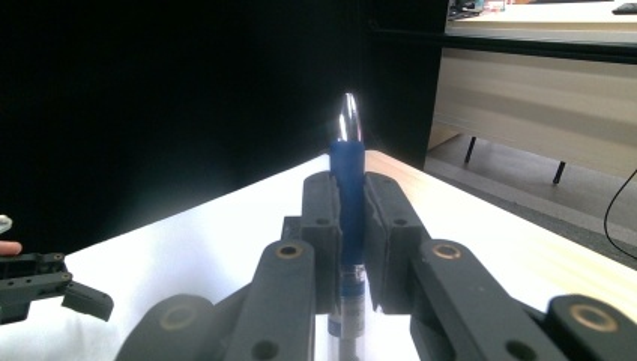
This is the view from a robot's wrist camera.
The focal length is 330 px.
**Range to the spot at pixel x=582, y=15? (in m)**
It's about 1.121 m away.

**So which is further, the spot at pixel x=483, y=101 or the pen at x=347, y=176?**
That's the spot at pixel x=483, y=101.

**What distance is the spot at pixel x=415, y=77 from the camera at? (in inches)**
46.3 in or so.

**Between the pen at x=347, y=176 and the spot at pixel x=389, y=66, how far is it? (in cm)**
Approximately 116.7 cm.

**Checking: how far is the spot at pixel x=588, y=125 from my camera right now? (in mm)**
I'd say 1113 mm.

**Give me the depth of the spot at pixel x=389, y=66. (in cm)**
It's about 115.8 cm away.

